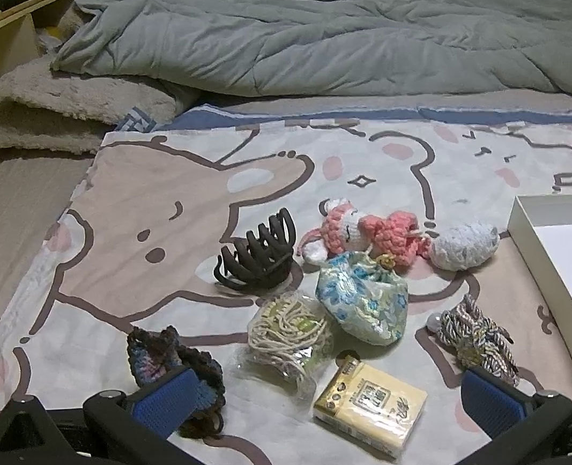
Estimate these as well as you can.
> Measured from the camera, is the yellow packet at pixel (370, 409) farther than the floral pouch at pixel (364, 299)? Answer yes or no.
No.
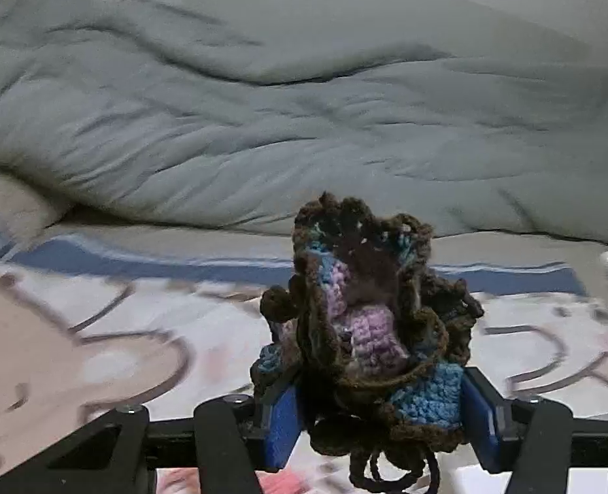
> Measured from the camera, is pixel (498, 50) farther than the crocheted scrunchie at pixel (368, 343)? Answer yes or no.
Yes.
